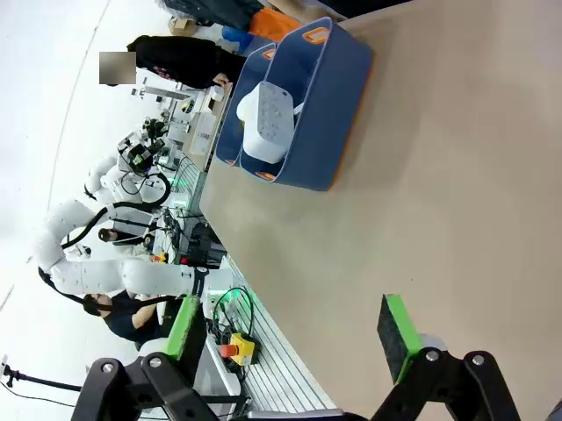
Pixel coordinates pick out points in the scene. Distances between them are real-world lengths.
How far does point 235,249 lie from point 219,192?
0.929 ft

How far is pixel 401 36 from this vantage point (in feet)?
1.322

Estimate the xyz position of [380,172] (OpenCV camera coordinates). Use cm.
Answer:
(13.1, -5.9, 40.4)

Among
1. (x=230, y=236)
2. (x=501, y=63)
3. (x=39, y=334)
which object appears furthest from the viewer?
(x=39, y=334)

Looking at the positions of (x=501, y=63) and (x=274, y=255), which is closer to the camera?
(x=501, y=63)

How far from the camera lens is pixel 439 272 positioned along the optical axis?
0.301 m

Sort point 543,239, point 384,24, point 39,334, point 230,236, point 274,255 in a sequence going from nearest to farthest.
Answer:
1. point 543,239
2. point 384,24
3. point 274,255
4. point 230,236
5. point 39,334

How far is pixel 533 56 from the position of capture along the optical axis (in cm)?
22.1

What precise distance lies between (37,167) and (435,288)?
5.517m

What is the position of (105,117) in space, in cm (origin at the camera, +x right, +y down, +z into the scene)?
(-273.1, -153.5, 425.7)

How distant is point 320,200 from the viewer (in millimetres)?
516

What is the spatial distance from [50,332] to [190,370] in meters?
3.898

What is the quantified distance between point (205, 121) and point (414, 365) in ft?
7.939

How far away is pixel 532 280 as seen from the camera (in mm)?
210

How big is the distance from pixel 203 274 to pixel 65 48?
4.730 m

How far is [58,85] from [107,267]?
177.01 inches

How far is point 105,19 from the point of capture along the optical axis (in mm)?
3624

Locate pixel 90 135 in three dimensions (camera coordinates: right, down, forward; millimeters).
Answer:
(-2979, -1269, 4238)

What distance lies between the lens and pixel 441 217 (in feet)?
1.023

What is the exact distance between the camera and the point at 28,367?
2220 mm

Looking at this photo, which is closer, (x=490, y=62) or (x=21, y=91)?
(x=490, y=62)

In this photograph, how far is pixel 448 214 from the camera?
0.999ft

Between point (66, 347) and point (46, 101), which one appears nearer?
point (66, 347)
